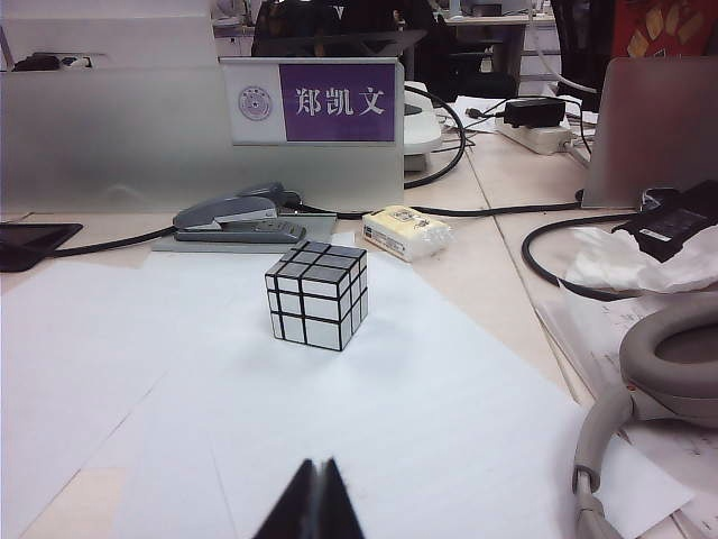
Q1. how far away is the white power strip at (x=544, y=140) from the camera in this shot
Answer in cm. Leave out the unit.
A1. 78.7

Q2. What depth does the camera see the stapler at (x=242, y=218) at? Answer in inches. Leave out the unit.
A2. 20.8

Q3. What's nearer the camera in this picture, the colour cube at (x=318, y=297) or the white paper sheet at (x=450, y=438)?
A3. white paper sheet

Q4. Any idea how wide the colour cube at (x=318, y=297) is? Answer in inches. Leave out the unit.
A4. 3.0

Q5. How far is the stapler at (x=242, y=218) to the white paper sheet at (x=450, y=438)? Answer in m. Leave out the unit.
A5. 0.326

